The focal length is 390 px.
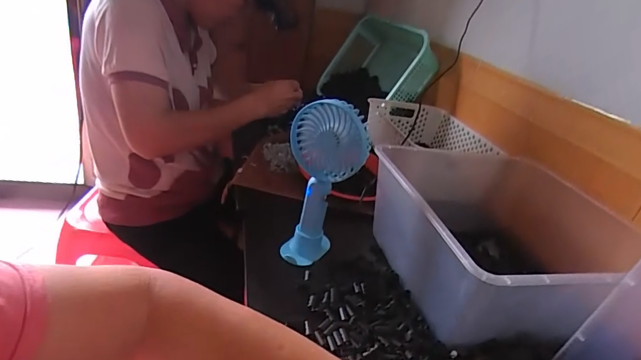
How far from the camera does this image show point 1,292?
8.63 inches

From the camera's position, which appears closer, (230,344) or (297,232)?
(230,344)

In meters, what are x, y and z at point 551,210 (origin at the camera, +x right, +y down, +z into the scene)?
(0.397, 0.052, 0.671)

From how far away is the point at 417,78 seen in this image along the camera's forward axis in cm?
99.6

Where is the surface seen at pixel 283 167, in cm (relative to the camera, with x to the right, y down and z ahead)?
(-7.2, -2.5, 76.1)

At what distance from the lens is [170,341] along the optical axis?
11.28 inches

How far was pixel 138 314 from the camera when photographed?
278 millimetres

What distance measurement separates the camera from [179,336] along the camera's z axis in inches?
11.31

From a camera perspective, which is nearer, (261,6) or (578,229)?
(578,229)

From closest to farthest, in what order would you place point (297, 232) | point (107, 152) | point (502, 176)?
point (297, 232)
point (502, 176)
point (107, 152)

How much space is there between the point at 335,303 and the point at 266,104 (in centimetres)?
52.6

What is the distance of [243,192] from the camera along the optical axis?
687mm

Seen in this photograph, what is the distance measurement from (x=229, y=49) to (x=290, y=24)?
24.5cm

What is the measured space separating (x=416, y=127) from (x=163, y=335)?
0.85 meters

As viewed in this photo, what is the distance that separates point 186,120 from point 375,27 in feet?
2.53

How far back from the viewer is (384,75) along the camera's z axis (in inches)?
48.43

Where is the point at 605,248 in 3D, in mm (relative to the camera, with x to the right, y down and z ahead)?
(448, 109, 613)

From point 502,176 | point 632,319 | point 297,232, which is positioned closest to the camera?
point 632,319

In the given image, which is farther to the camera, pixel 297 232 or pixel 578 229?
pixel 578 229

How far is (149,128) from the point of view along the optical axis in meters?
0.71

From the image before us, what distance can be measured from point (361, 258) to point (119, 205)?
58.4cm

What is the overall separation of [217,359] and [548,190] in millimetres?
613

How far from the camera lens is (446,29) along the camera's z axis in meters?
1.35
